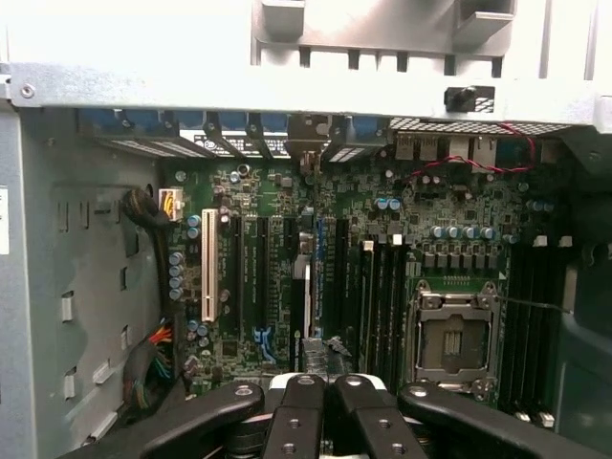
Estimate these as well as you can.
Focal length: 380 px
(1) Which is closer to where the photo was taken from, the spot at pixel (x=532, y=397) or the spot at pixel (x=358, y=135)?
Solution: the spot at pixel (x=358, y=135)
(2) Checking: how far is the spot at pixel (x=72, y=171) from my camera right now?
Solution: 179 mm
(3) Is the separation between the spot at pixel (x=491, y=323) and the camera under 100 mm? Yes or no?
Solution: no
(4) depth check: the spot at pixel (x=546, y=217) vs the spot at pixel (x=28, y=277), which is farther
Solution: the spot at pixel (x=546, y=217)
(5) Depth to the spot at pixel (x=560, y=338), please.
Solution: 310 mm
